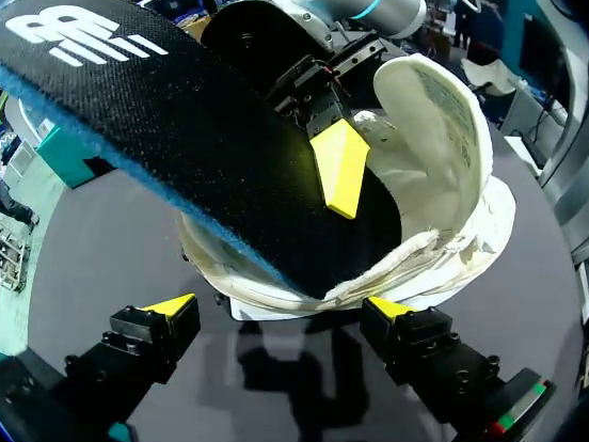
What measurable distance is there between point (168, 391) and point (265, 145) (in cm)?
22.2

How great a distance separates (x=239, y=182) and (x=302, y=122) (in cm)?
8.4

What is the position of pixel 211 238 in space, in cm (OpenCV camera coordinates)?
(-3.8, 0.8, 9.9)

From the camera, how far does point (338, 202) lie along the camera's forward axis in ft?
0.297

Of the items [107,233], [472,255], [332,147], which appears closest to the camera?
[332,147]

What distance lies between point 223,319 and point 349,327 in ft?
0.349

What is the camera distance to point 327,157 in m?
0.096

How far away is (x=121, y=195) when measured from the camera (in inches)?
10.85

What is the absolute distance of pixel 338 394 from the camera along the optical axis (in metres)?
0.136

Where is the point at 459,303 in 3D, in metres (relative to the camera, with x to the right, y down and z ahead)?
(0.151, 0.076, 0.155)

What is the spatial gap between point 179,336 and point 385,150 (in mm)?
150

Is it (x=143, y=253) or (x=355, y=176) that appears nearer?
(x=355, y=176)

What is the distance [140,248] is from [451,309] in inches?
13.16

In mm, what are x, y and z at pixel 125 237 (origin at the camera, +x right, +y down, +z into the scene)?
(-219, 22, 233)

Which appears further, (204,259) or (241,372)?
(241,372)

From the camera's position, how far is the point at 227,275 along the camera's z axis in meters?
0.104

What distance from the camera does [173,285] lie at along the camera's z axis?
19.6 centimetres

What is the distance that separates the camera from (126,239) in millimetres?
231

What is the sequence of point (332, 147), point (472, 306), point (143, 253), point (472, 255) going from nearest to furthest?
point (332, 147) → point (472, 255) → point (472, 306) → point (143, 253)

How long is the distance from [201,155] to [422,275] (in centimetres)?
13.5

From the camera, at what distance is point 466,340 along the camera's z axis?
0.447 ft

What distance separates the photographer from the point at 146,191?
0.887ft

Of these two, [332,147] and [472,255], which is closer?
[332,147]
